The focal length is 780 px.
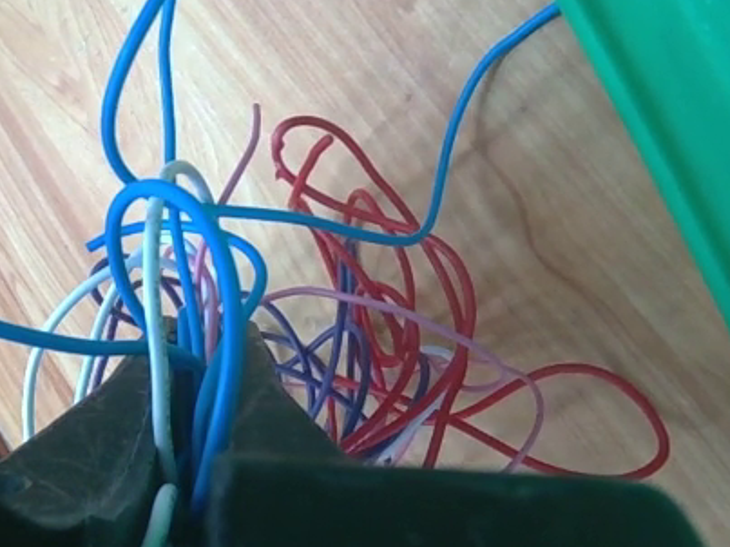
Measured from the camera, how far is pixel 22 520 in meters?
0.039

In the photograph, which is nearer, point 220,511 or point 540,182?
point 220,511

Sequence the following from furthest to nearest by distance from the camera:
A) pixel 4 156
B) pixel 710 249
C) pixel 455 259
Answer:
pixel 4 156 → pixel 455 259 → pixel 710 249

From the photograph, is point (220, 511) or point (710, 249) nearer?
point (220, 511)

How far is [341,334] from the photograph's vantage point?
0.173 m

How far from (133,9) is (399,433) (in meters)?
0.132

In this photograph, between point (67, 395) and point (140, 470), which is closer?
point (140, 470)

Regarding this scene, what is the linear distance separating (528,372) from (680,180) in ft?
0.229

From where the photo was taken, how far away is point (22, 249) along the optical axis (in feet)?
0.881

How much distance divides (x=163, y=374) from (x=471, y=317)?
0.281ft

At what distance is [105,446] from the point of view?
0.082 metres

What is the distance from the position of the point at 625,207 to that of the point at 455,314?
0.136ft

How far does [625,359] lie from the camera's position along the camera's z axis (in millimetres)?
162

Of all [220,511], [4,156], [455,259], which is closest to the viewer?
[220,511]

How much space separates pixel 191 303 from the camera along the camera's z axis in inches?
4.85

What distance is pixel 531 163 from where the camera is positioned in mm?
159

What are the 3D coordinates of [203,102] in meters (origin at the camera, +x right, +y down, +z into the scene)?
(-0.043, -0.045, 0.200)

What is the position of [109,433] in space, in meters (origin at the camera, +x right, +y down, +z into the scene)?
(-0.029, 0.019, 0.086)

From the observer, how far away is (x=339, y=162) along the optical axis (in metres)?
0.182

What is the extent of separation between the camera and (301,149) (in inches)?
7.38

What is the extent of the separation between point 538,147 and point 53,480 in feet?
0.380

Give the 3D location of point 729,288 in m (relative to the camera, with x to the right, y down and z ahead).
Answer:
(0.048, 0.002, 0.114)

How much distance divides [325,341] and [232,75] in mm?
70
